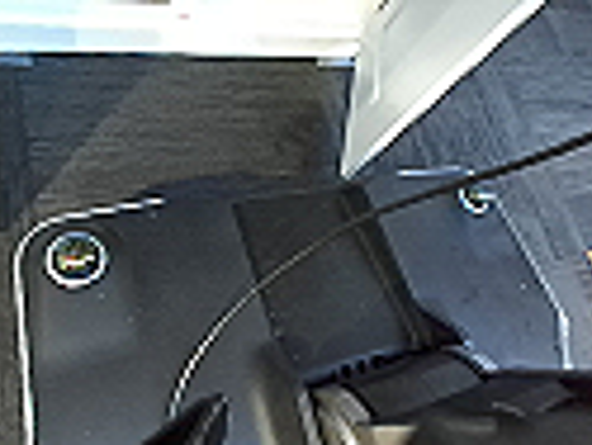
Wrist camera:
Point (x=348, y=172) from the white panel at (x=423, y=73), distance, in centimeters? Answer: 25.6 cm
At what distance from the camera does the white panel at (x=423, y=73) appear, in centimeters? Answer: 64.7 cm
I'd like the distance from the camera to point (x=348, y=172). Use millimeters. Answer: 853 mm
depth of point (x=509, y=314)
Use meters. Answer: 0.578 m
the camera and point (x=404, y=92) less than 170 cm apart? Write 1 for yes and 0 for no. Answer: 1
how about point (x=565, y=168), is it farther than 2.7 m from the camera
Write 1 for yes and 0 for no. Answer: 0
